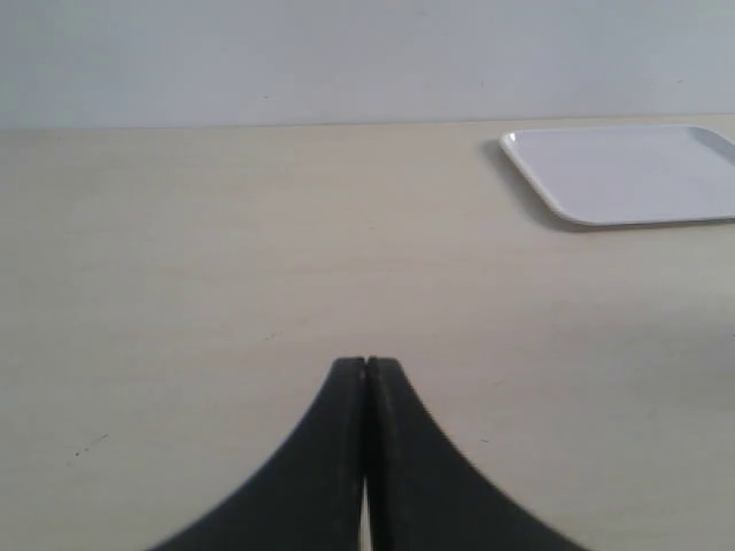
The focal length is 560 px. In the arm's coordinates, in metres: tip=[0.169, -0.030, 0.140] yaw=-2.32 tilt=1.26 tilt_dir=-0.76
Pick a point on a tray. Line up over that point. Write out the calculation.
Tray: at (626, 172)
Spot straight below the gripper: below the image
Gap right in the image ~ 0.222 m
Gap up in the image ~ 0.342 m
Image right, in the arm's axes = (cos(yaw), sin(yaw)) = (cos(-2.32), sin(-2.32)) = (-0.681, -0.732)
Image up, in the arm's axes = (-sin(yaw), cos(yaw)) = (0.732, -0.681)
Move = gap right * image right + gap up * image up = 0.222 * (-0.681, -0.732) + 0.342 * (0.732, -0.681) = (0.099, -0.395) m
New position = tip + move = (0.169, -0.030) + (0.099, -0.395) = (0.268, -0.425) m
Length of the move = sqrt(0.099**2 + (-0.395)**2) = 0.407 m
Lined up before the move (within 0.02 m)? 0.407 >= 0.02, so no
